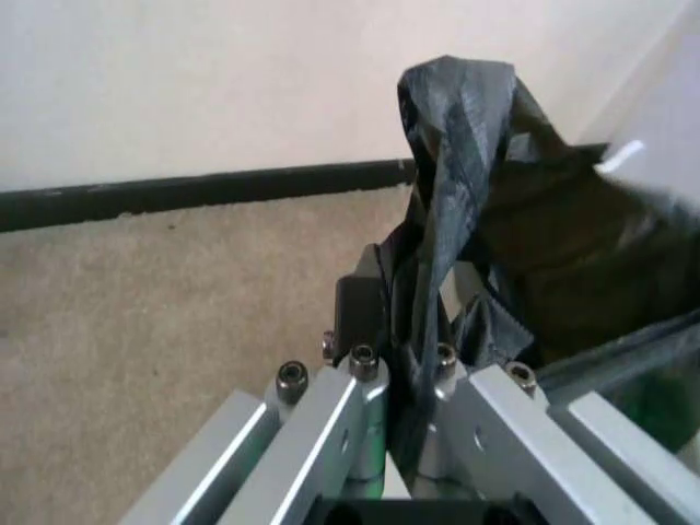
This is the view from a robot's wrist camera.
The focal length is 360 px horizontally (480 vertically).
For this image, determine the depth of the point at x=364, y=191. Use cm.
73.4 cm
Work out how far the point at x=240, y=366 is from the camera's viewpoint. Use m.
0.501 m
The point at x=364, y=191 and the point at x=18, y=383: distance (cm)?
57.9 cm
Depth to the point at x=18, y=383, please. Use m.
0.427 m
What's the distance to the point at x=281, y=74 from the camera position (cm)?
53.5 cm
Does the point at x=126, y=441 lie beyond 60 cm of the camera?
no
